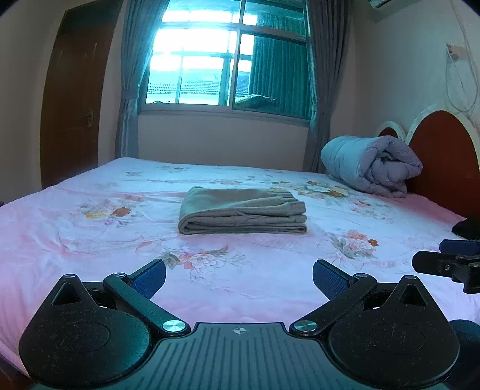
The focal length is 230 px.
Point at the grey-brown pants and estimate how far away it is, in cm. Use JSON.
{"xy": [243, 211], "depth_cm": 51.4}
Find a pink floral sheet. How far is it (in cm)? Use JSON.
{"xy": [90, 240], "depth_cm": 38.2}
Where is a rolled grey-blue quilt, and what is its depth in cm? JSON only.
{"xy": [372, 163], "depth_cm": 104.3}
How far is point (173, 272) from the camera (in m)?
0.328
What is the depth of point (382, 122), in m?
1.513
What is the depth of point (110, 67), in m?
1.568
